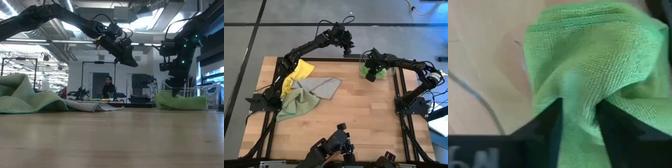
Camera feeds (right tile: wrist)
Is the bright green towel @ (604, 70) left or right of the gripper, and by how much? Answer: 0.013 m right
